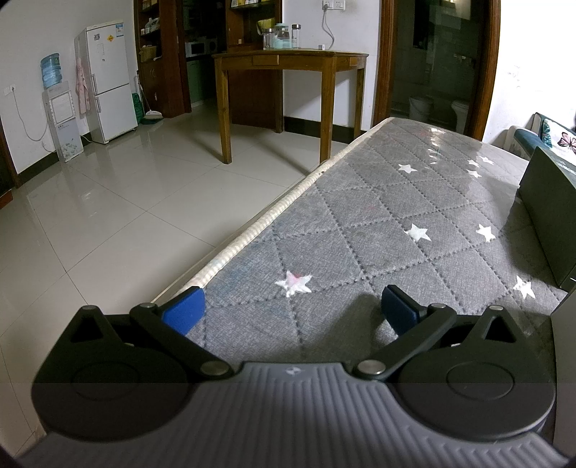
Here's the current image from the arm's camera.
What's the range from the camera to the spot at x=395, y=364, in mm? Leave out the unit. 61
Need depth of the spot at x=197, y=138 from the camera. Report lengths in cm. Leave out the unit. 236.4
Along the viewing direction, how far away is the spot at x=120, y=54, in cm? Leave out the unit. 212.7
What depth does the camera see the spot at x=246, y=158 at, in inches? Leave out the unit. 77.6
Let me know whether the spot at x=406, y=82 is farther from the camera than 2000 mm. yes
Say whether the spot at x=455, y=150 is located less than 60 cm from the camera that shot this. yes
